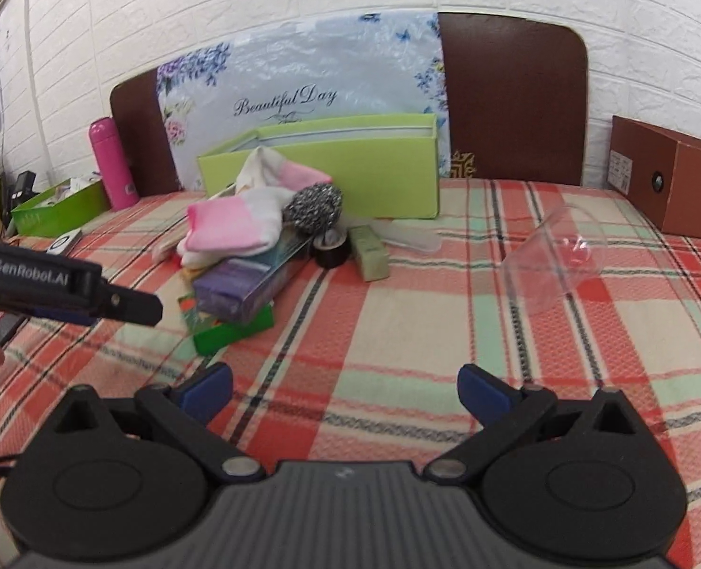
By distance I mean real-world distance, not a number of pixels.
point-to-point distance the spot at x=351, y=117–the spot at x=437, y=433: 430 mm
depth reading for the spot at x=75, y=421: 63 mm
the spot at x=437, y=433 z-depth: 165 mm
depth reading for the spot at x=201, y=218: 248 mm
